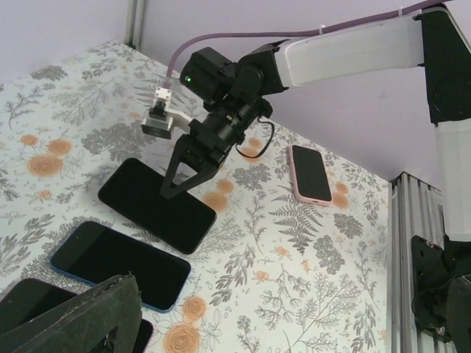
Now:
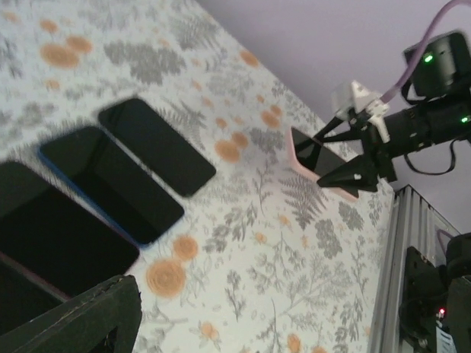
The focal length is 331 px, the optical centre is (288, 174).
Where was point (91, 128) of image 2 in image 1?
[87, 224]
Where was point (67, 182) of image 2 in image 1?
[79, 281]
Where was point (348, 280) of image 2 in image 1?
[355, 290]
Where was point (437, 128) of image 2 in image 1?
moved
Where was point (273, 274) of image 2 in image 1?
[280, 307]
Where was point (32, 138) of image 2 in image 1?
[38, 251]
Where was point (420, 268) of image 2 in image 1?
[427, 256]
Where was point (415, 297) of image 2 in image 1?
[426, 287]
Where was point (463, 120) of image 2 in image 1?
moved
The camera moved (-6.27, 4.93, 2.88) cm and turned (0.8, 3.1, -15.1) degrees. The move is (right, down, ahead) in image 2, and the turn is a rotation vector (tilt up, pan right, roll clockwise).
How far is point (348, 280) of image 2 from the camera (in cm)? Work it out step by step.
In image 1: (355, 290)
Lens distortion: small
Without the rotation = (355, 290) rotated by (-0.8, -3.1, 15.1) degrees = (304, 305)
Shift in x = 304 − 348 = -44 px
Pixels from centre = 304 − 288 = 16 px
Depth = (focal length × move right − pixels from centre × move ahead) / shift = (331 × (-6.27) − 16 × 2.88) / (-44) = (-2075.37 − 46.08) / (-44) = -2121.45 / (-44) = 48.2 cm
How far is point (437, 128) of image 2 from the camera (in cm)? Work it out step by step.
In image 1: it moved, so can't triangulate
Estimated depth ≈ 39.5 cm
